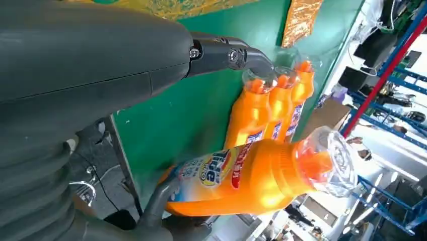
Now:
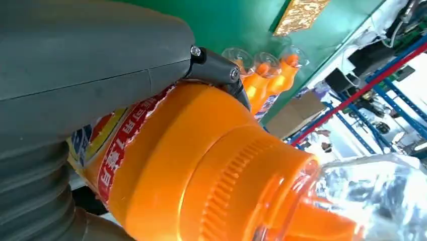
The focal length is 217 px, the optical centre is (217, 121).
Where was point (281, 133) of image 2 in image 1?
hidden
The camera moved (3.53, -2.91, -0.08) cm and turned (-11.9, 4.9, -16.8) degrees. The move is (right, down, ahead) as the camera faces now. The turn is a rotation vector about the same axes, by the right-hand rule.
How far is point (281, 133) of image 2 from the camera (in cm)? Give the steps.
Match in image 1: hidden, so can't triangulate
Depth ≈ 100.4 cm
